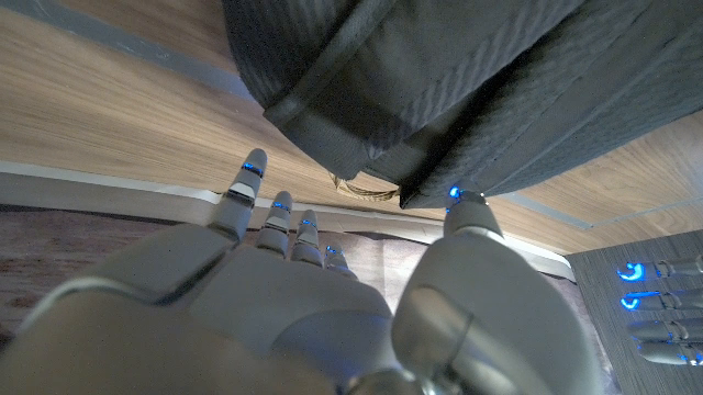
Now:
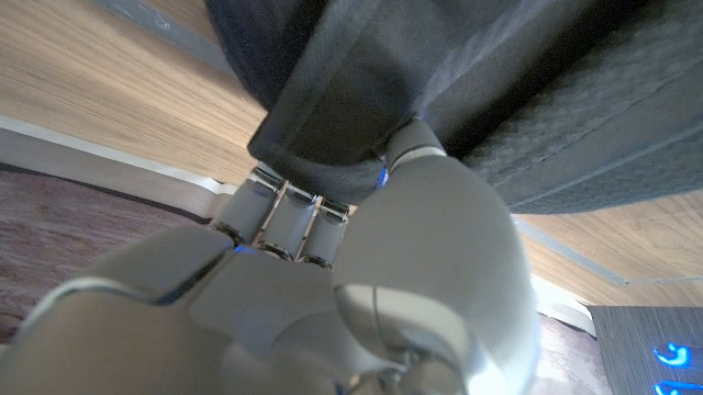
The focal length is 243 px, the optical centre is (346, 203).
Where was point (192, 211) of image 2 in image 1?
[195, 222]
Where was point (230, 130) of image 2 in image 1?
[226, 141]
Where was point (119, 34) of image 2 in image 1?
[121, 68]
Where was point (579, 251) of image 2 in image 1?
[547, 204]
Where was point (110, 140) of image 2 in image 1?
[107, 168]
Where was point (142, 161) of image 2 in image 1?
[140, 184]
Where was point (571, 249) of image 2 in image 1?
[540, 203]
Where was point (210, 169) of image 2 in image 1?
[207, 181]
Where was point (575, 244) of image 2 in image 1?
[542, 198]
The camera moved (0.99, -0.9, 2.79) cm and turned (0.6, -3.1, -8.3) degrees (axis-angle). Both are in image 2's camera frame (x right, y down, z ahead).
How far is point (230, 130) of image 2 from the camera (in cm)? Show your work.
Match in image 1: (226, 141)
Lens distortion: small
With the camera's turn undone = (226, 141) rotated by (-0.6, 3.1, 8.3) degrees = (252, 130)
Parallax in x = 252 - 230 = 22 px
Pixels from centre = 252 - 346 = -94 px
Depth = (focal length * move right - pixels from centre * move ahead) / parallax = (243 * 0.99 - (-94) * 2.79) / 22 = (240.57 - (-262.26)) / 22 = 502.83 / 22 = 22.9 cm
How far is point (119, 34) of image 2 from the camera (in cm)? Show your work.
Match in image 1: (121, 68)
Lens distortion: small, but non-square pixels can throw off triangulation
Depth by eye ≈ 16.4 cm
